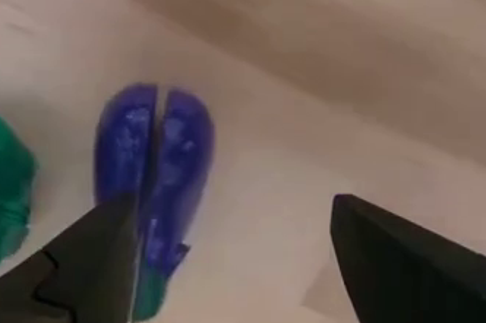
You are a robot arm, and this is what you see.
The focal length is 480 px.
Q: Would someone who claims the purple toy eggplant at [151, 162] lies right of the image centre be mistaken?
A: Yes.
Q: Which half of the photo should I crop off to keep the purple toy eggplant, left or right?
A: Right.
